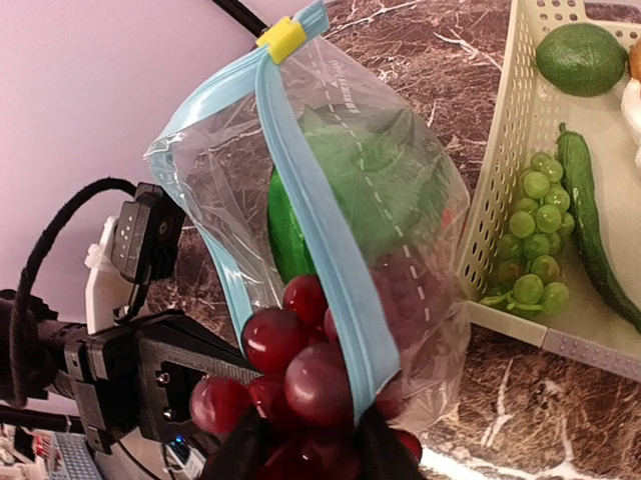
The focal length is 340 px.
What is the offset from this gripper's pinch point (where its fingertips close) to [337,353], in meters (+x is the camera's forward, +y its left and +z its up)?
(-0.011, -0.006, 0.024)

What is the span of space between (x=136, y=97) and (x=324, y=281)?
0.676 m

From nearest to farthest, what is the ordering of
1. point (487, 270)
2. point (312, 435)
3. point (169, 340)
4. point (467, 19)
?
point (312, 435), point (169, 340), point (487, 270), point (467, 19)

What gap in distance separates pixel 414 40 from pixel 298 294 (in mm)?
418

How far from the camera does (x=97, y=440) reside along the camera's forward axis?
136 mm

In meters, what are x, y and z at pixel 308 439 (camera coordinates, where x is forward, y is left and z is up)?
(0.076, 0.001, -0.050)

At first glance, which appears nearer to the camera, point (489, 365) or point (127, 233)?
point (127, 233)

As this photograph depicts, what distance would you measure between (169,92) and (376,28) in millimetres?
433

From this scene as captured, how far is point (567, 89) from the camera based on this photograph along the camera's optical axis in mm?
218

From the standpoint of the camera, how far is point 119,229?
163 millimetres

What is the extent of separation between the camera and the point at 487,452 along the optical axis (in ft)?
0.656

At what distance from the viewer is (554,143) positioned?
0.776ft

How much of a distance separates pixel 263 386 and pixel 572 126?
312mm

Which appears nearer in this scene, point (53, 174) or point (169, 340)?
point (169, 340)

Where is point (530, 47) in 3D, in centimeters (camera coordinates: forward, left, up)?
(23.8, -20.3, 17.9)

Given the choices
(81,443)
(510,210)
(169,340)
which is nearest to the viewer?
(169,340)

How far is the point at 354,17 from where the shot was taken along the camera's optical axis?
0.485 metres

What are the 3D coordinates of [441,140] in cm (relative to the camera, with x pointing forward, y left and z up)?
(31.6, -12.9, 10.0)

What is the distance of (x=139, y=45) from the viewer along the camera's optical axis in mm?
557

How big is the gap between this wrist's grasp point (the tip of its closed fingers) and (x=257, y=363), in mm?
23

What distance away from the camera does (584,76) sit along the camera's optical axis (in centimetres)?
19.5

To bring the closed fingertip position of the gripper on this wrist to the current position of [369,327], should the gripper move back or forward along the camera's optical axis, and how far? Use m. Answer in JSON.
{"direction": "back", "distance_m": 0.017}

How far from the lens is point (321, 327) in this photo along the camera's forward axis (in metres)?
0.103

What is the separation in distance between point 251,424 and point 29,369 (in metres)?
0.183

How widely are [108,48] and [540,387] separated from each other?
80.3 cm

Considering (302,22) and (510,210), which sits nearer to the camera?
(302,22)

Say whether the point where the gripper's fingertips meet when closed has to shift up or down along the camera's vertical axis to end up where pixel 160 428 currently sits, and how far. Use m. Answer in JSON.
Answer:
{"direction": "down", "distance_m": 0.051}
